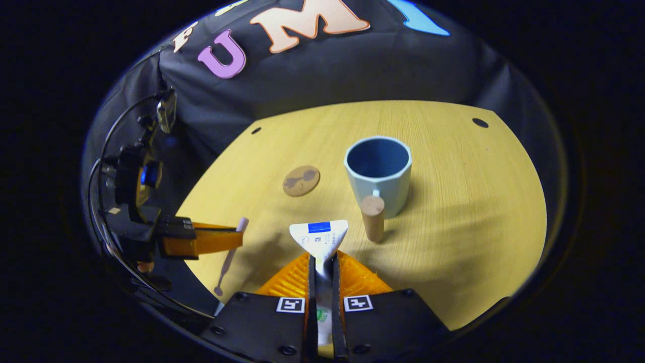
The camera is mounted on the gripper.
Tell me which of the surface at (283,83) and the surface at (355,240) is more distant from the lens.
Answer:
the surface at (283,83)
How far is the surface at (389,86) from the surface at (422,179)?
Answer:
approx. 0.420 m
Give the depth of the surface at (389,86) relative to the camera.
Answer:
approx. 0.418 m
does the surface at (339,232) sit closer to the lens than the surface at (346,294) does
Reply YES or NO.
Answer:
NO
Now find how far the surface at (346,294) is from the surface at (339,232).
Answer:
approx. 0.060 m
Does the surface at (422,179) appear deeper in the image than the surface at (203,239)? Reply YES or NO.
Answer:
YES
how far is it the surface at (355,240) to the surface at (283,83)
Answer:
approx. 0.645 m
